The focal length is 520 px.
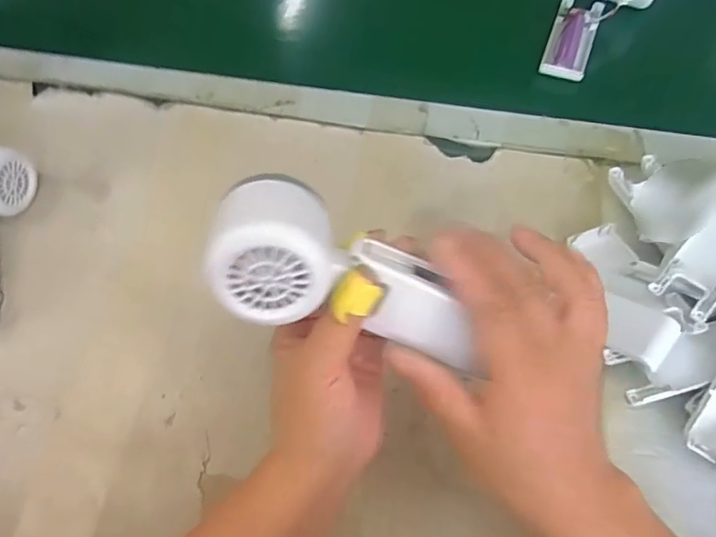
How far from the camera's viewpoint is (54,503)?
1.147ft

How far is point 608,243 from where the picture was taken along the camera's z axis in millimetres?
410

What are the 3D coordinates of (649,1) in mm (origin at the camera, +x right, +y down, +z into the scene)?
(277, -254, 523)

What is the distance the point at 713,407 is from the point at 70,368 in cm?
45.9

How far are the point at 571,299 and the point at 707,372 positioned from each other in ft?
0.58

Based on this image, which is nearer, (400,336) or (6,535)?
(400,336)

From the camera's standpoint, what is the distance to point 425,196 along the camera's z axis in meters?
0.45

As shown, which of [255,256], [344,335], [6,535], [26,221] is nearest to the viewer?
[255,256]

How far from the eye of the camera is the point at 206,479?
35.9cm

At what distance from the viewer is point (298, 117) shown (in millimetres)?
497

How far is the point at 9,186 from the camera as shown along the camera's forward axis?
1.423 feet

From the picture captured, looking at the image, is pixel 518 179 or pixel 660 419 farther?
pixel 518 179

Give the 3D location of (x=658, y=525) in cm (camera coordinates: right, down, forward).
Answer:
(14.9, 12.9, 26.4)

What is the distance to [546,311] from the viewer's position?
24.6cm

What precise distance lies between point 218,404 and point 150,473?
0.07 meters

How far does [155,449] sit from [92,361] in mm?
90

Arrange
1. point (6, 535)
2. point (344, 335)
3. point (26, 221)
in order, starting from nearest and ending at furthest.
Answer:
point (344, 335) → point (6, 535) → point (26, 221)

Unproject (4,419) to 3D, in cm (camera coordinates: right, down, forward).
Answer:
(-26.3, 11.2, 37.4)

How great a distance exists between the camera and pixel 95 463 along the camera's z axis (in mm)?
362

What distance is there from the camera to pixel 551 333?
24.5 cm

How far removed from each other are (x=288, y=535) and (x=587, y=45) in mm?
505

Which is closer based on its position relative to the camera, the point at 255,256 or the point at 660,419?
the point at 255,256

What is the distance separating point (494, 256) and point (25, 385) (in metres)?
0.36
